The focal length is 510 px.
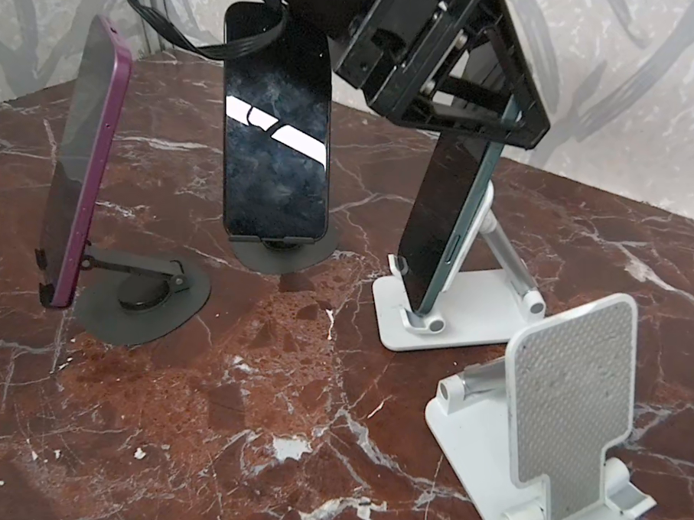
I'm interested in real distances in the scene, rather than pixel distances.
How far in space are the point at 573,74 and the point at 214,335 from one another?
0.399 metres

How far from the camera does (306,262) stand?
0.399 meters

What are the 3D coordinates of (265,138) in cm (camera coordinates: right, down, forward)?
(-5.3, -7.6, 36.0)

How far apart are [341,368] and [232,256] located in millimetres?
137

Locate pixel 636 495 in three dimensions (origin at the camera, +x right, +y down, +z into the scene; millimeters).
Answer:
(133, 101, 222)

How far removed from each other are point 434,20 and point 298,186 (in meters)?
0.173

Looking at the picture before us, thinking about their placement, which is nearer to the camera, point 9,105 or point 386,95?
point 386,95

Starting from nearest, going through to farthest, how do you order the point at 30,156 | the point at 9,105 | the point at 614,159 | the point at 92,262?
1. the point at 92,262
2. the point at 614,159
3. the point at 30,156
4. the point at 9,105

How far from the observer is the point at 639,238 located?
1.362 ft

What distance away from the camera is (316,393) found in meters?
0.307

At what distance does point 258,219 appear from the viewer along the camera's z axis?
36.3 centimetres

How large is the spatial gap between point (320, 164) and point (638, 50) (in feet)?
1.027

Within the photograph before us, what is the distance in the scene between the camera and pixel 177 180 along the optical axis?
1.623 ft

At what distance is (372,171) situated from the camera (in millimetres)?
505

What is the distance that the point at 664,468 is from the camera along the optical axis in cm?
26.1

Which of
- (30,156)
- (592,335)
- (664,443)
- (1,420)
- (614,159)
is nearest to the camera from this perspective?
(592,335)

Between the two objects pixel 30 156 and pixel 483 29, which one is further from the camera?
pixel 30 156

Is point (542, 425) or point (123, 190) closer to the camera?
point (542, 425)

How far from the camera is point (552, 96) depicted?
1.670ft

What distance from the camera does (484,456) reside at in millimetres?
261

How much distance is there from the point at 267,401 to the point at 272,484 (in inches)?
1.95

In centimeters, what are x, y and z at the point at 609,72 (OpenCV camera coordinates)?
(24.7, -16.3, 46.7)

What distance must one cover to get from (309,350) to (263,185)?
110 mm
